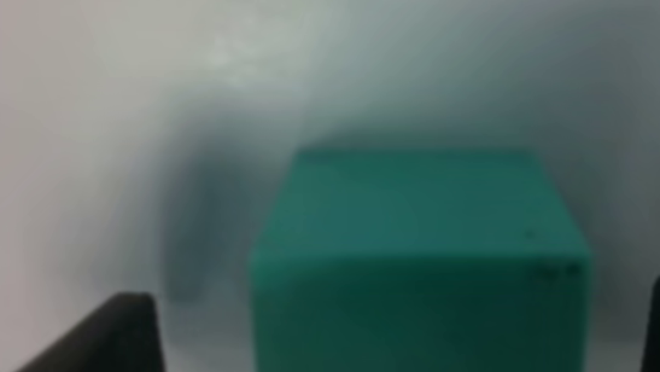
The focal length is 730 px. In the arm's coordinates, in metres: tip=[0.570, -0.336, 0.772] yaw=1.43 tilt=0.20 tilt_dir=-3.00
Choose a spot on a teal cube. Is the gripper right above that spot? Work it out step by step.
Teal cube: pixel (416, 257)
Going straight down, the gripper lands at: (386, 319)
Offset right in the picture ≈ 0.004 m
Offset up in the picture ≈ 0.022 m
Picture right, in the arm's axes = (cos(yaw), sin(yaw)) = (cos(1.43), sin(1.43)) = (0.140, 0.990)
Picture up, in the arm's axes = (-sin(yaw), cos(yaw)) = (-0.990, 0.140)
Move = offset right * picture right + offset up * picture up = 0.004 * (0.140, 0.990) + 0.022 * (-0.990, 0.140) = (-0.021, 0.007) m
New position = tip + move = (0.570, -0.336) + (-0.021, 0.007) = (0.549, -0.329) m
Distance to move = sqrt((-0.021)^2 + 0.007^2) = 0.022 m
Lined up (within 0.02 m)? 0.022 >= 0.02, so no
